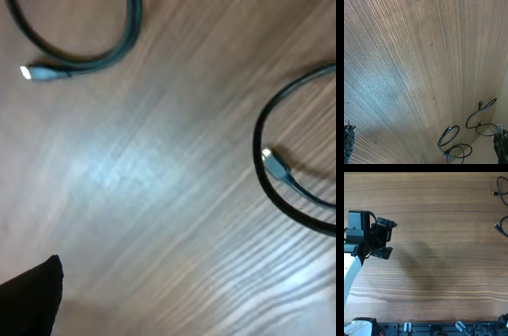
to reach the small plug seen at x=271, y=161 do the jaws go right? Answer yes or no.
Yes
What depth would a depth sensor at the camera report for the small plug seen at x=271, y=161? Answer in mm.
246 mm
